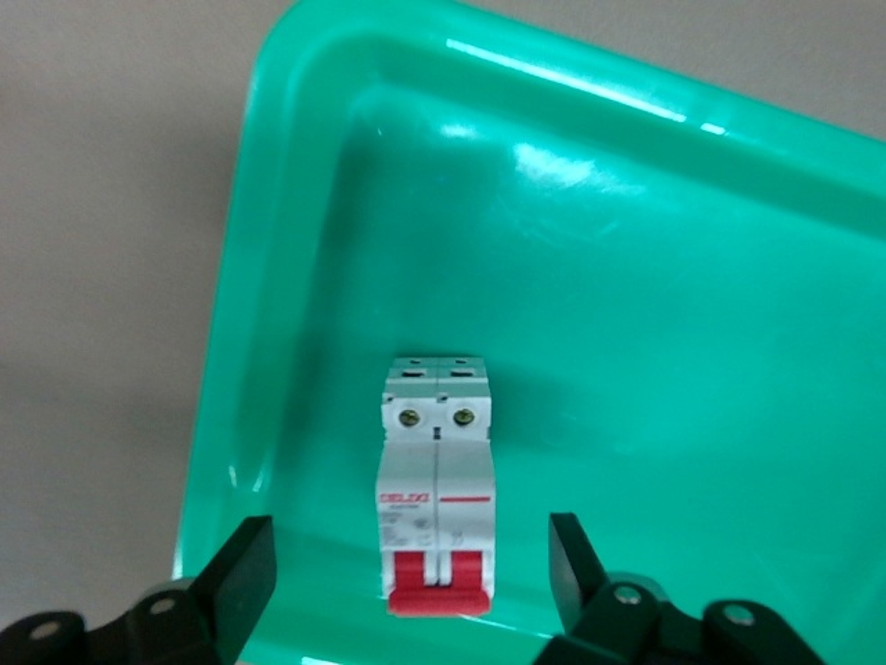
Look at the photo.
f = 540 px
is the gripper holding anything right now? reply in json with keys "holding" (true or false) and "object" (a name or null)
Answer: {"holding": false, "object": null}
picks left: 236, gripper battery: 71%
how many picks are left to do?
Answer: 236 picks
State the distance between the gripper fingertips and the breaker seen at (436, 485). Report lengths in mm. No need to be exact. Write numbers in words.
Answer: Seventeen millimetres.
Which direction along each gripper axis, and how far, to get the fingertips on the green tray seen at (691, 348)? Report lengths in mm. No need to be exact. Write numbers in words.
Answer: Right by one hundred eight millimetres, up by forty-eight millimetres, forward by fifty-two millimetres.
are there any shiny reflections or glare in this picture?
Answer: yes, there are bright white glare spots and streaks, mostly near the top.
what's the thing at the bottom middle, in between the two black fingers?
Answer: it's a white two-pole circuit breaker with a red switch.
